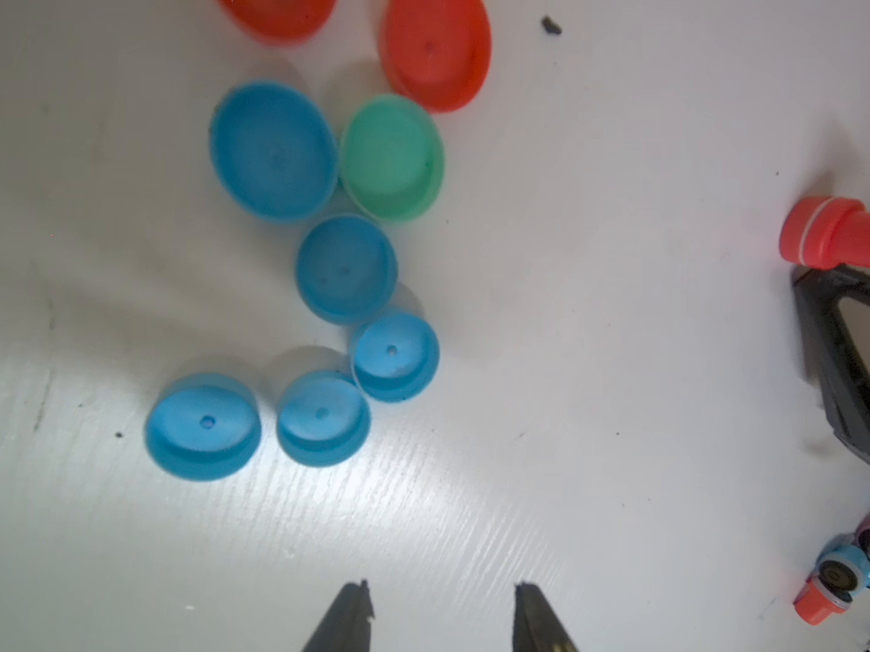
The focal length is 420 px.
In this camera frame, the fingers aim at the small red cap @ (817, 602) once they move down.
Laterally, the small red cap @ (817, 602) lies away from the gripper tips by 30.1 centimetres right.
